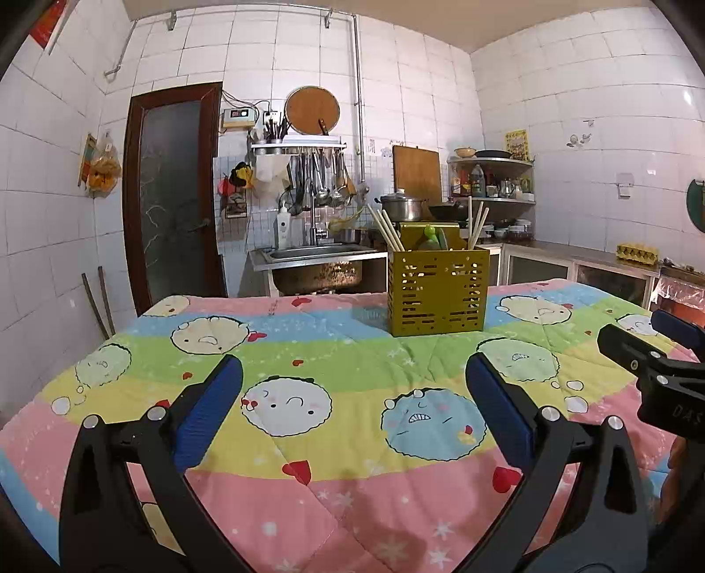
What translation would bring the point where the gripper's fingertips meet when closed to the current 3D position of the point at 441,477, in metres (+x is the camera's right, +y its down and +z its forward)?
(0.065, 0.109, 0.023)

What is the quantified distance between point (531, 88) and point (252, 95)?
2212 mm

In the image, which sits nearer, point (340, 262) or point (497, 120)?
point (340, 262)

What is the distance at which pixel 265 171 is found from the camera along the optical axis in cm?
136.2

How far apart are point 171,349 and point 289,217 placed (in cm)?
133.3

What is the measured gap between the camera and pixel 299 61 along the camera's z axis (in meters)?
1.410

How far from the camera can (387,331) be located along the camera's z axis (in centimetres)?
41.7

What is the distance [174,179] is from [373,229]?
128.7 cm

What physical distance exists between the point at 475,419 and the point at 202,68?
2101 mm

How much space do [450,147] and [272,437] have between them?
239.6cm

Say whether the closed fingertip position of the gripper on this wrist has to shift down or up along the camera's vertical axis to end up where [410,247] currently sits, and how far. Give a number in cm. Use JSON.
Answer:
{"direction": "up", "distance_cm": 8.9}

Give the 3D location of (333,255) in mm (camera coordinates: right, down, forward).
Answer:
(-83, -108, 1190)

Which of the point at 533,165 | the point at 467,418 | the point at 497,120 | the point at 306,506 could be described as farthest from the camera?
the point at 497,120

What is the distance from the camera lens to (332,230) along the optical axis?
1.705 meters

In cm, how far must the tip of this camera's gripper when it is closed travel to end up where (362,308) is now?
37.0

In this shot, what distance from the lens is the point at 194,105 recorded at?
1.236 meters

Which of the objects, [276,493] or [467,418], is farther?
[467,418]

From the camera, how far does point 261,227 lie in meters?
1.579

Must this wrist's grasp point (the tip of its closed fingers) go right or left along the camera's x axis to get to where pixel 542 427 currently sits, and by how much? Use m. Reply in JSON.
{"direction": "right", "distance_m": 0.056}

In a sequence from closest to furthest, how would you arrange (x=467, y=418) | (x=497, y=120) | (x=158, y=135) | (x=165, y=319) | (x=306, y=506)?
(x=306, y=506) < (x=467, y=418) < (x=165, y=319) < (x=158, y=135) < (x=497, y=120)

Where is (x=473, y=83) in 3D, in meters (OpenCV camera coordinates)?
(1.209, -1.973, 2.010)

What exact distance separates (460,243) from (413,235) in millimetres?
88

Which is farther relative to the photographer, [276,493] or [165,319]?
[165,319]

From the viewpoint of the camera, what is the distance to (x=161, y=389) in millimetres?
241

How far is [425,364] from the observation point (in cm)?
31.7

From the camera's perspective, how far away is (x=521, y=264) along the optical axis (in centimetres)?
151.8

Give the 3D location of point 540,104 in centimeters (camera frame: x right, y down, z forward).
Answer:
(155.2, -144.8, 148.2)
